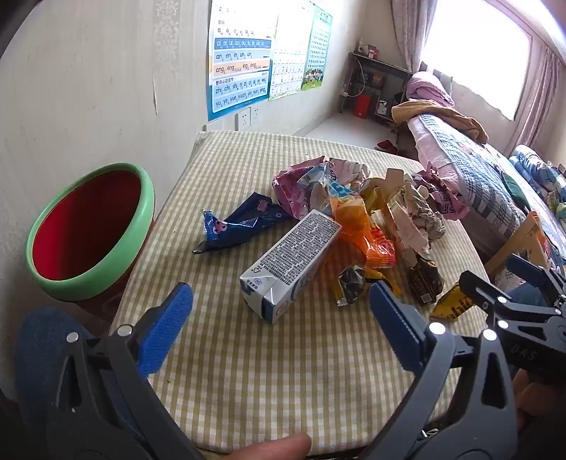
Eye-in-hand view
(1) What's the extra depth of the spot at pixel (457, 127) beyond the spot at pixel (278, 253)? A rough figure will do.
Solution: 32 inches
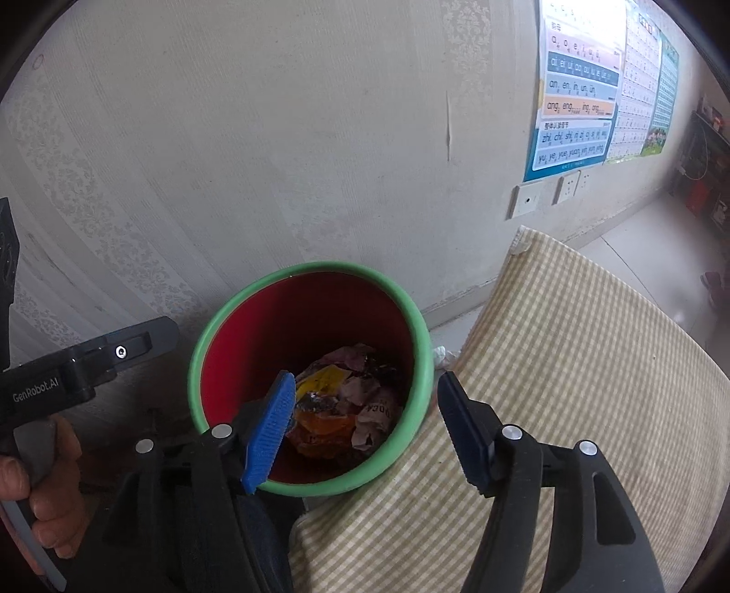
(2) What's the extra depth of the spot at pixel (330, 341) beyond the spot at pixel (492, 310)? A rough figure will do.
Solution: 6 inches
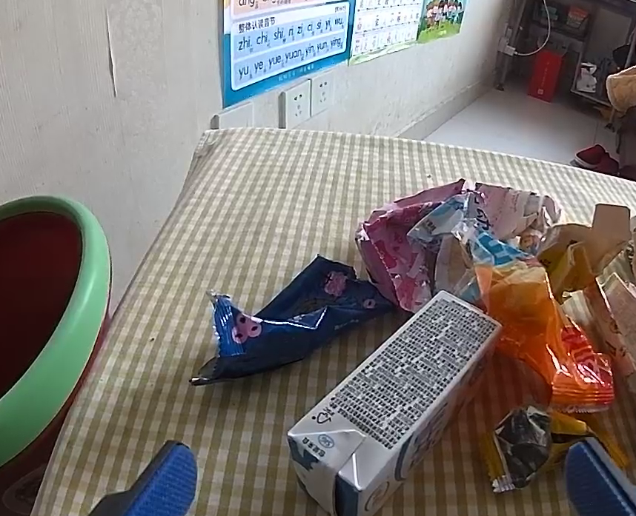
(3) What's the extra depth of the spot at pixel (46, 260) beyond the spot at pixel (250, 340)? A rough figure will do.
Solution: 6 inches
